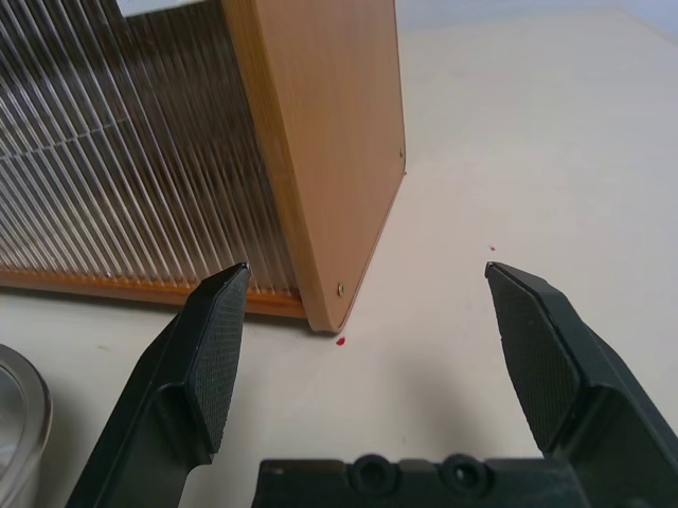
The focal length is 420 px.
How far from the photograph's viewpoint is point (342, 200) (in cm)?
17.3

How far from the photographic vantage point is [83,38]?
0.131m

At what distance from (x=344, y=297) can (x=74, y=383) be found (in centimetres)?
12.5

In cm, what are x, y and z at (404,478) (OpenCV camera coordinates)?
(1.1, 3.3, 6.1)

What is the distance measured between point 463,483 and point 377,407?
0.091 m

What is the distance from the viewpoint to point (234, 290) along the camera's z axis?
96 millimetres

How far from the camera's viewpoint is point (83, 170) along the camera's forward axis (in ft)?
0.547

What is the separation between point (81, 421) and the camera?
16.2cm

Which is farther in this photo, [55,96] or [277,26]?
[55,96]

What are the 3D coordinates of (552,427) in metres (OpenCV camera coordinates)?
(0.039, 0.031, 0.074)

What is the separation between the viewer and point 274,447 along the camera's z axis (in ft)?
0.476

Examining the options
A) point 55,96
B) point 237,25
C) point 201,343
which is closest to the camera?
point 201,343

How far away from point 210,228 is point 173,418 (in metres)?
0.107

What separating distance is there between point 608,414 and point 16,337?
258 millimetres

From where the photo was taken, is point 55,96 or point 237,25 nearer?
point 237,25

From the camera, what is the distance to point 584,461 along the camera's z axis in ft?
0.235

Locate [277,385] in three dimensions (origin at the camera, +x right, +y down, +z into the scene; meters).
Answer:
(-0.022, 0.053, 0.166)

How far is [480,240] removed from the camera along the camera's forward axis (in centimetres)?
21.3

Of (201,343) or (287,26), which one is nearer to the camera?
(201,343)

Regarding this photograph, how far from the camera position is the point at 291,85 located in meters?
0.125

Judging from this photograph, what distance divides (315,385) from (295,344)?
0.024 meters

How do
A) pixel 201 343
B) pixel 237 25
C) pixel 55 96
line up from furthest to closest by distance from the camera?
pixel 55 96 → pixel 237 25 → pixel 201 343

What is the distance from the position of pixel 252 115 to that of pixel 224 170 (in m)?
0.031
